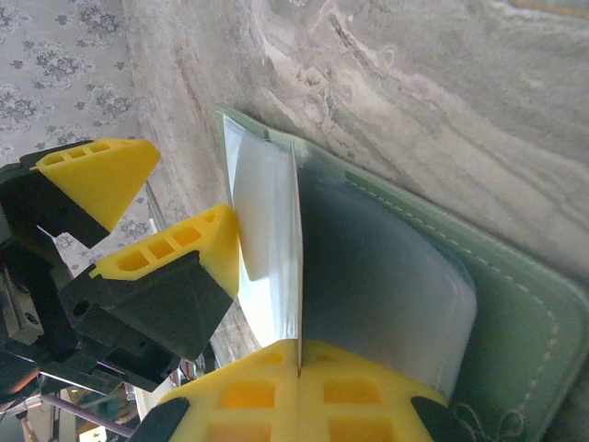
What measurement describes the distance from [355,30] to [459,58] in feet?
0.103

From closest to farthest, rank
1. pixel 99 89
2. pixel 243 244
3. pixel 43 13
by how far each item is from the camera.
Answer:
pixel 243 244 < pixel 43 13 < pixel 99 89

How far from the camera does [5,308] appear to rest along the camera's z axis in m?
0.135

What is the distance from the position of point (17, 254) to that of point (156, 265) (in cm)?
7.2

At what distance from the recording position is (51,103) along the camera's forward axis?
52.9 cm

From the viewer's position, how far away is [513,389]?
0.064m

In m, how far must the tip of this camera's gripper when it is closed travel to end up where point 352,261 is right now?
0.029

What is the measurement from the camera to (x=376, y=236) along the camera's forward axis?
8.8 centimetres

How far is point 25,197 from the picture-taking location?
191 mm

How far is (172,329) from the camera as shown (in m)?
0.144

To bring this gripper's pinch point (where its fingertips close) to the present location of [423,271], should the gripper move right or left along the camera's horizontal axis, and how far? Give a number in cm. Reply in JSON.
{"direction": "right", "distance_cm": 2.6}

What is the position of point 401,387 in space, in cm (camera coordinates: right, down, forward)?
(2.0, 3.1, 6.6)

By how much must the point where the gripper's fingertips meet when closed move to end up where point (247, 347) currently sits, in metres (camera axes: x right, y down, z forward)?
(-0.032, 0.044, 0.133)

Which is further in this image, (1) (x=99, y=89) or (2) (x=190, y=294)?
(1) (x=99, y=89)

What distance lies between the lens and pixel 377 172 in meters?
0.087

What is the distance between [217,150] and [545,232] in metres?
0.176

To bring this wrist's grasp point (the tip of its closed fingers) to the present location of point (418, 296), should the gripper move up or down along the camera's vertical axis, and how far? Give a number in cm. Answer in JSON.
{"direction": "up", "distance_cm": 1.9}

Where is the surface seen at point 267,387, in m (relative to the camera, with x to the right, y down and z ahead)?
(-0.006, 0.033, 0.071)

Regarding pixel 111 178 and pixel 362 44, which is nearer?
pixel 362 44

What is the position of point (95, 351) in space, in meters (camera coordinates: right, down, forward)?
(-0.077, 0.050, 0.136)

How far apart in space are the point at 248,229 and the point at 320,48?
8.5 centimetres

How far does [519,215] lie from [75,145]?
0.769 feet

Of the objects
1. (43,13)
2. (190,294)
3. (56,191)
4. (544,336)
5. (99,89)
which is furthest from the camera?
(99,89)

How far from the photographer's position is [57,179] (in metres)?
0.197

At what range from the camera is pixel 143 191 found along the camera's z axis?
0.651 meters

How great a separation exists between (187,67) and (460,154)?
0.698 feet

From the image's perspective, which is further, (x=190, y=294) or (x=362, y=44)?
(x=190, y=294)
